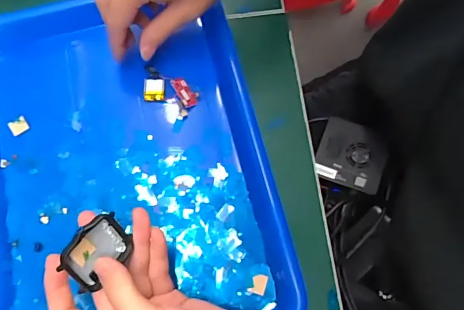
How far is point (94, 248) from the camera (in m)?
0.247
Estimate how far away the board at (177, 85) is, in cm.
36.4
